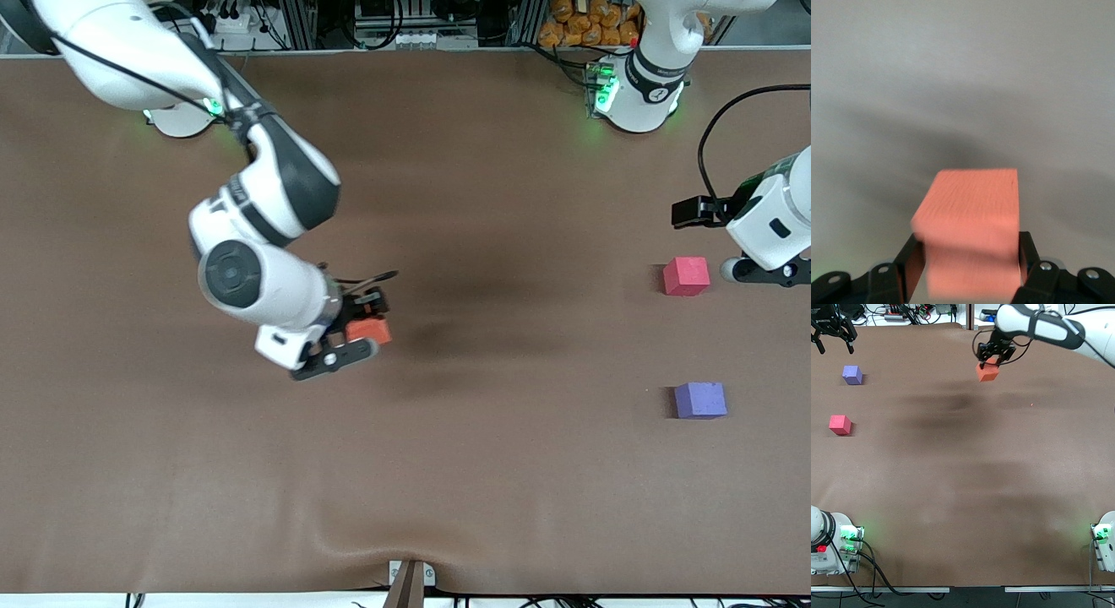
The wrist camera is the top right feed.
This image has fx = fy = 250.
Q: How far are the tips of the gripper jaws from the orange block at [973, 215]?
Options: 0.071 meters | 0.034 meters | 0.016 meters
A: 0.034 meters
